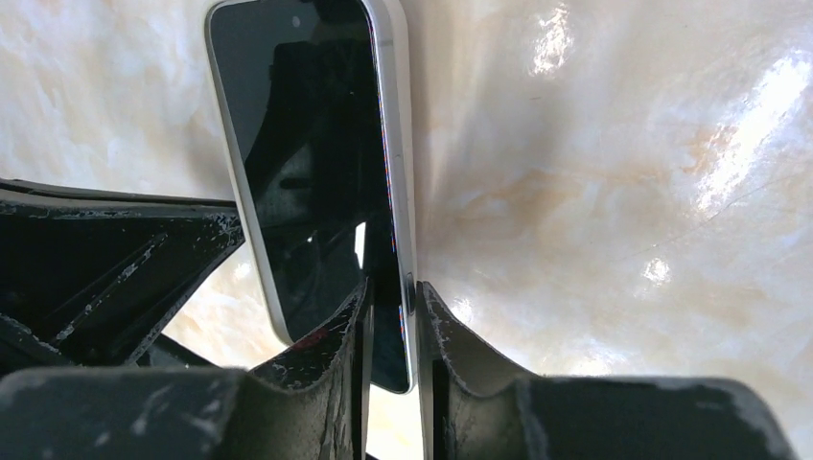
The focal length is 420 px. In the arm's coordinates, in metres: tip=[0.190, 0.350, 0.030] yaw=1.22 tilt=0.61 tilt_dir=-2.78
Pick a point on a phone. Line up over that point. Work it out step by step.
Phone: at (309, 57)
Going straight down, the gripper lands at: (400, 284)
Error right in the image ≈ -0.030 m
Error up in the image ≈ 0.076 m
Image right, in the arm's axes = (cos(yaw), sin(yaw)) = (cos(1.22), sin(1.22)) = (0.344, 0.939)
Image up, in the arm's axes = (-sin(yaw), cos(yaw)) = (-0.939, 0.344)
Move = error right × image right + error up × image up = -0.030 × (0.344, 0.939) + 0.076 × (-0.939, 0.344) = (-0.082, -0.002) m
Goal = tip + move = (0.190, 0.350) + (-0.082, -0.002) = (0.108, 0.348) m
Distance to move = √((-0.082)² + (-0.002)²) = 0.082 m
Lined up before moving (within 0.02 m)? 0.082 ≥ 0.02, so no
